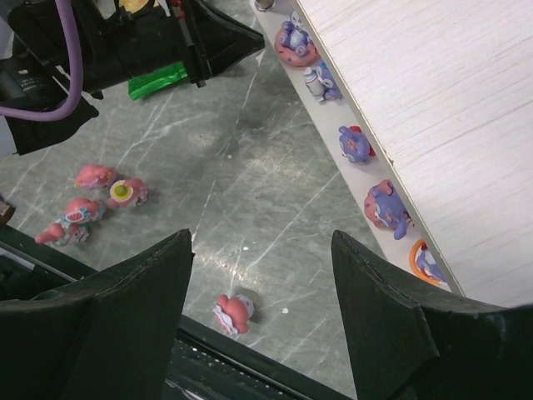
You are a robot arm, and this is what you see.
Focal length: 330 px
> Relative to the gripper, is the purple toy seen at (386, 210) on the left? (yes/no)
No.
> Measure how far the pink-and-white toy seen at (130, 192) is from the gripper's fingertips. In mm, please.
397 millimeters.
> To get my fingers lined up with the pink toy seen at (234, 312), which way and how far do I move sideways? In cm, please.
Left 4.6 centimeters.
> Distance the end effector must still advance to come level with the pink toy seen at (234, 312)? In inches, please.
3.2 inches.
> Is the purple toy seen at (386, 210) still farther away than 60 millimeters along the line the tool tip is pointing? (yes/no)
Yes.
